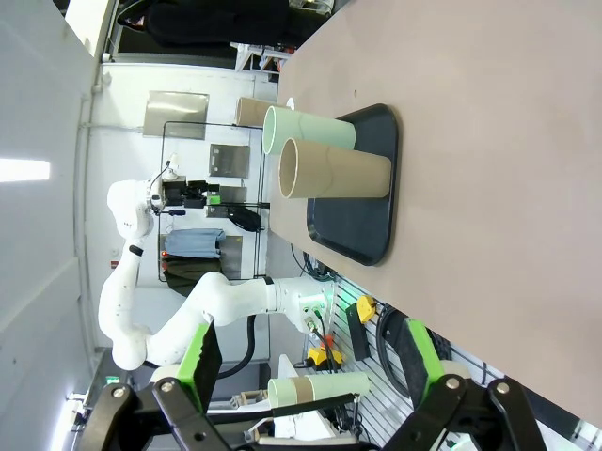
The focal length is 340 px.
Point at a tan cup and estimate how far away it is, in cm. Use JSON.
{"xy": [316, 169], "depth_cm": 44.0}
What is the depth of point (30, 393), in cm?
206.7
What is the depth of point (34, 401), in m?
2.105
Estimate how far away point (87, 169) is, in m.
3.651
